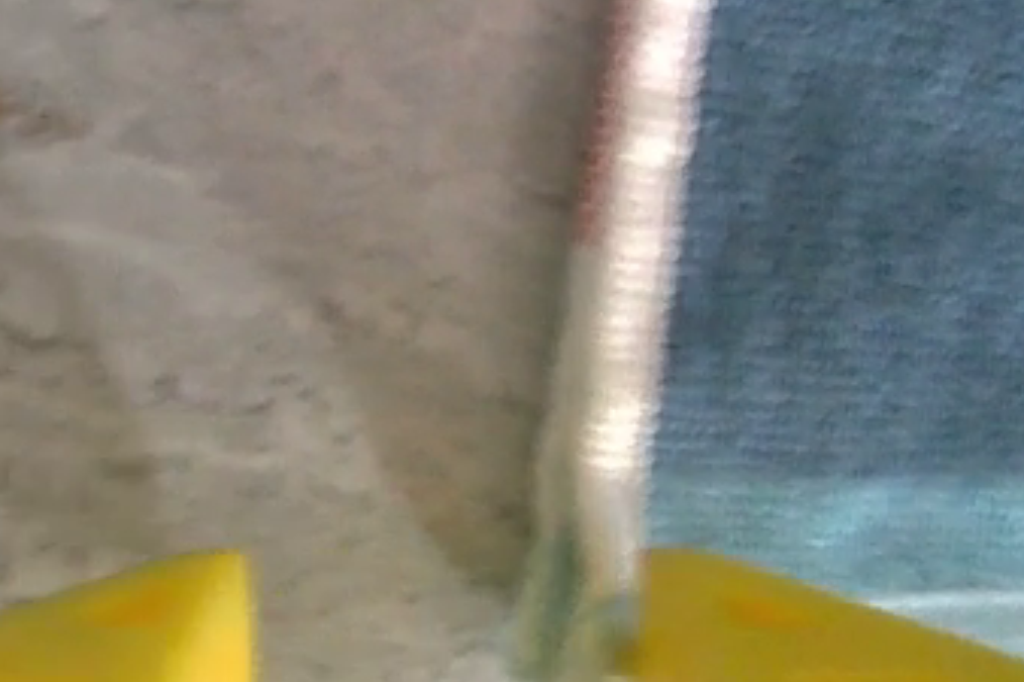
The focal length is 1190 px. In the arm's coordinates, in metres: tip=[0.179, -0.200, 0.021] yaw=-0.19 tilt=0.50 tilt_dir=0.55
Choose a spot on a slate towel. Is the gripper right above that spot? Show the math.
Slate towel: at (1004, 347)
Where the gripper would land: (402, 569)
Offset right in the image ≈ 0.065 m
Offset up in the image ≈ 0.012 m
Image right, in the arm's axes = (cos(yaw), sin(yaw)) = (cos(-0.19), sin(-0.19)) = (0.982, -0.189)
Image up, in the arm's axes = (-sin(yaw), cos(yaw)) = (0.189, 0.982)
Move = offset right · image right + offset up · image up = 0.065 · (0.982, -0.189) + 0.012 · (0.189, 0.982) = (0.066, -0.001) m
Target = tip + move = (0.179, -0.200) + (0.066, -0.001) = (0.245, -0.201) m
Length of the move = √(0.066² + (-0.001)²) = 0.066 m
Lined up (within 0.02 m)? 0.066 ≥ 0.02, so no
